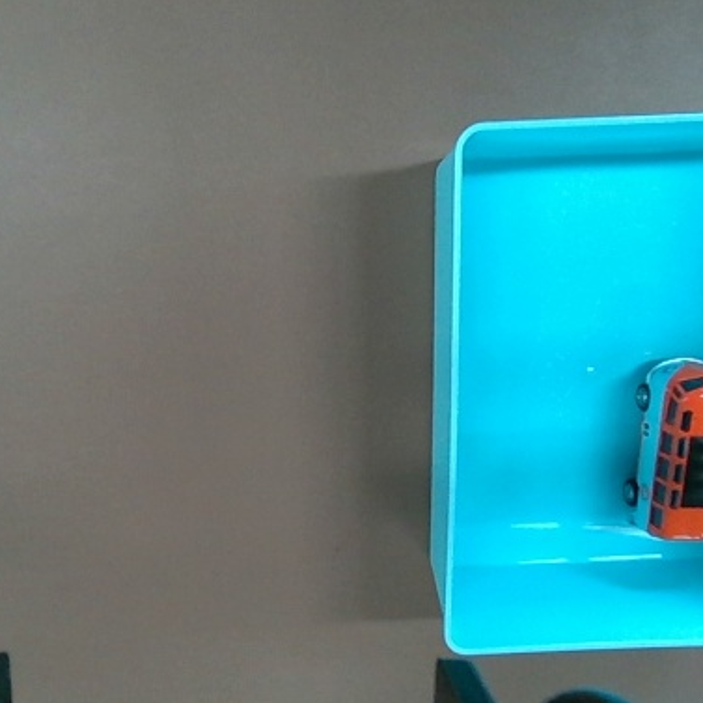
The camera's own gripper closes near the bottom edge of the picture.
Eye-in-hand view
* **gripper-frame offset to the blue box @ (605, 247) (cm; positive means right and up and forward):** 23.8, 13.2, 34.2
